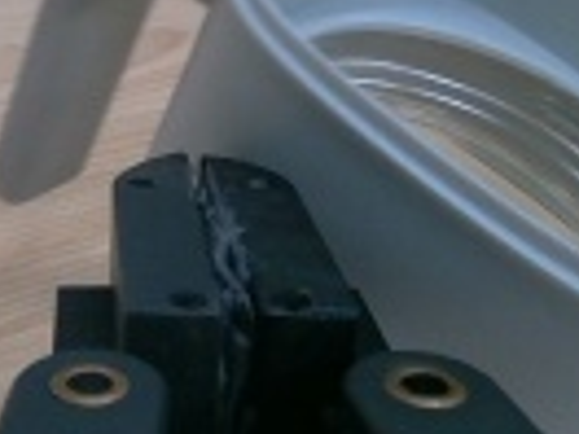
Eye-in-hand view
Question: Now determine: pixel (462, 212) or the white container at (576, 203), which is farther from the camera? Use a full sentence.
Answer: Checking pixel (462, 212) against the white container at (576, 203), the farther from the camera turns out to be the white container at (576, 203).

Question: Please report the distance between the lens and pixel (440, 431). Round it. Use a full sentence.
Answer: Pixel (440, 431) has a depth from the camera of 7 centimetres.

Question: Which is closest to the camera between pixel (484, 19) and pixel (326, 383)? Use a full sentence.
Answer: Looking at pixel (484, 19) and pixel (326, 383), what sits nearer the lens is pixel (326, 383).

Question: How far does the camera sit from pixel (190, 6)? Round it. Use a full sentence.
Answer: Measured from the camera, pixel (190, 6) is 30 centimetres away.

Question: Measure pixel (440, 431) to the white container at (576, 203), straight line. Round it. Use a full sentence.
Answer: Pixel (440, 431) and the white container at (576, 203) are 9 centimetres apart.

Question: the depth at pixel (120, 103)? Round it. Use a full sentence.
Answer: The distance from the camera to pixel (120, 103) is 25 centimetres.

Question: How far does pixel (318, 339) lie from the point of view of this shot? Round it. Use a full sentence.
Answer: Pixel (318, 339) is at a depth of 8 centimetres.

